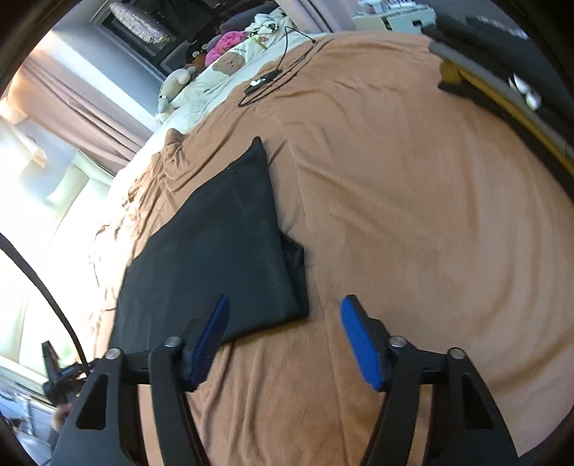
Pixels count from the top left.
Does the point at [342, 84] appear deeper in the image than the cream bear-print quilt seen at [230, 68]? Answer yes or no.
no

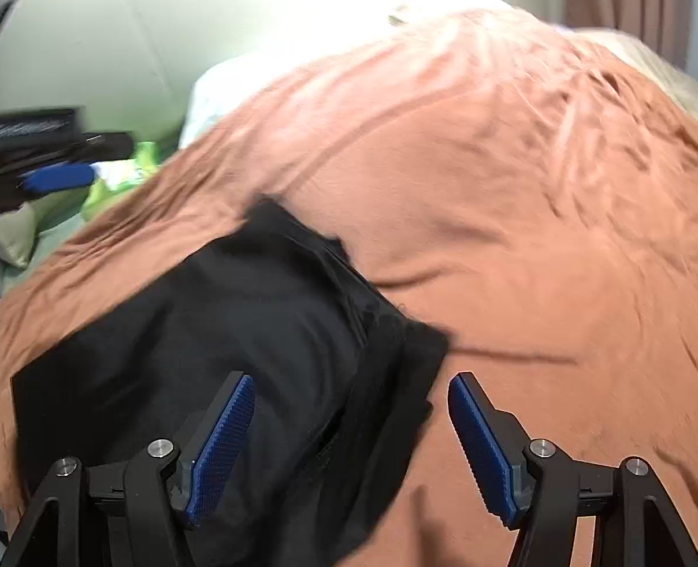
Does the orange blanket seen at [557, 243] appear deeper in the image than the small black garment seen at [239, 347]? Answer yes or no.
yes

